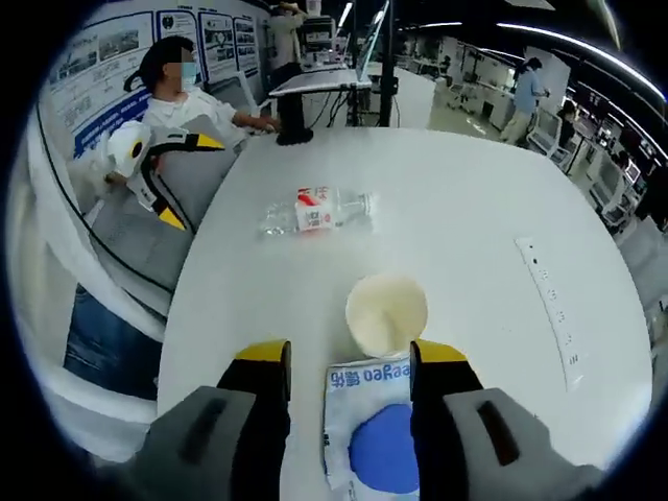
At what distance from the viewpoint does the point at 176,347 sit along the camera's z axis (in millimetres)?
200

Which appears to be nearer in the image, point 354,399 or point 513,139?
point 354,399

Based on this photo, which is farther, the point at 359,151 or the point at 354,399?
the point at 359,151

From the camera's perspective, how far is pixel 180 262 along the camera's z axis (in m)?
0.309

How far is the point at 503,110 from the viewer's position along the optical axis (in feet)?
8.906

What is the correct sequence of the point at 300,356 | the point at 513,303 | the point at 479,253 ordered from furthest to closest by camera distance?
the point at 479,253 > the point at 513,303 > the point at 300,356

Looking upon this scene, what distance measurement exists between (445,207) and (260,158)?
1.414ft

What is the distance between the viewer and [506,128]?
2492mm

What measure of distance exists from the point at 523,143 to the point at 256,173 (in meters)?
3.874

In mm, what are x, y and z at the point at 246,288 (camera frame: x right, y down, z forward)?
(-130, 60, 263)

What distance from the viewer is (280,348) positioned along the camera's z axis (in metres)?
0.093

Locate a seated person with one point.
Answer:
(179, 93)

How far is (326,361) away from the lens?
0.683ft

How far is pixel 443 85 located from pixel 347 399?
5.176m

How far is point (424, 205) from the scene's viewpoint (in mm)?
365

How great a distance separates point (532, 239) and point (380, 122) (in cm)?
59.7

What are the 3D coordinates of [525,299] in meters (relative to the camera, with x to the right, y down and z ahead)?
(0.267, 0.084, 0.241)

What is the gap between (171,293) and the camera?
266mm
